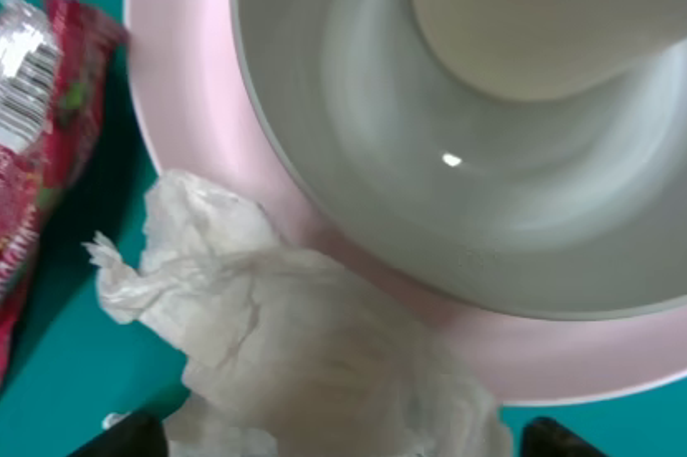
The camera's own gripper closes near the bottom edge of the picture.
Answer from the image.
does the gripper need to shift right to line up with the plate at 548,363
Yes.
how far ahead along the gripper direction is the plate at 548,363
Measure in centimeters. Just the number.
3.2
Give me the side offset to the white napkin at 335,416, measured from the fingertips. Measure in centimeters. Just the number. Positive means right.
-0.1
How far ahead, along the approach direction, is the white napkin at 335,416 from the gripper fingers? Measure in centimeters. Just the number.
1.0
